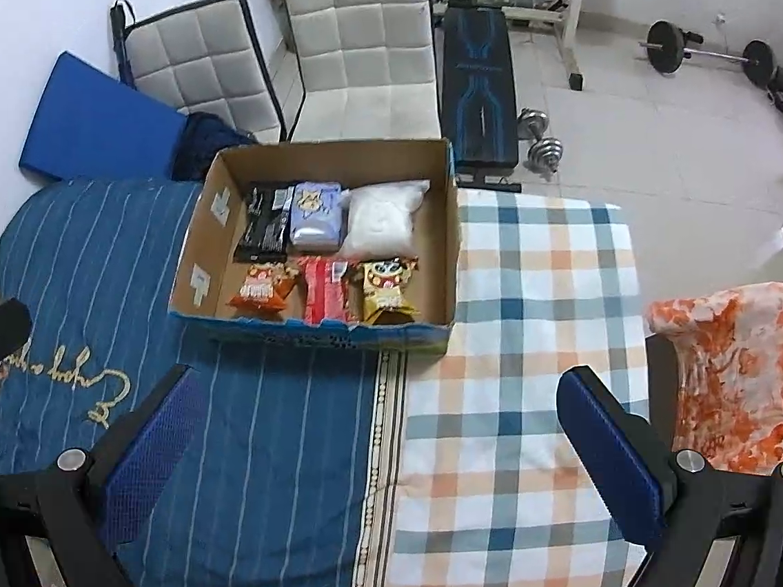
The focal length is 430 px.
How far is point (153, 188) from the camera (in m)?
0.683
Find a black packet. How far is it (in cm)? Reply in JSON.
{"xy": [262, 243], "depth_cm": 58.0}
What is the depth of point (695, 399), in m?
0.532
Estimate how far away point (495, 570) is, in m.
0.367
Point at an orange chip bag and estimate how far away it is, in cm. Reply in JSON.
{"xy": [265, 287], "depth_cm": 51.6}
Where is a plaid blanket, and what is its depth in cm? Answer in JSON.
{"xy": [511, 561], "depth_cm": 37.0}
